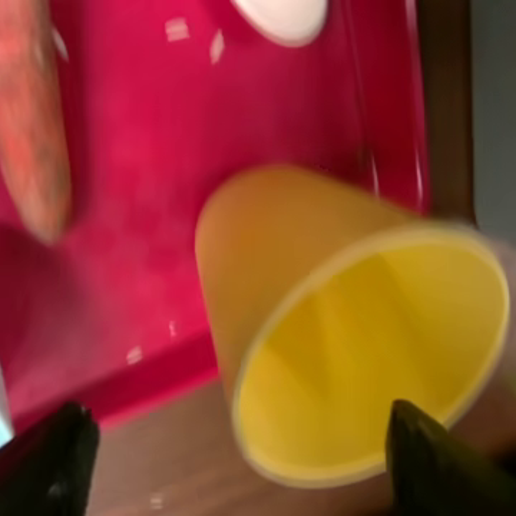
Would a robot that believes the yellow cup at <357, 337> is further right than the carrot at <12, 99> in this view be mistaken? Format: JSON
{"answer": "no"}
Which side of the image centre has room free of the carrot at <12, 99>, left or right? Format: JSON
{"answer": "right"}
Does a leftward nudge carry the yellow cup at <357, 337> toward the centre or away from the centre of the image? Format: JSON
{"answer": "toward the centre"}
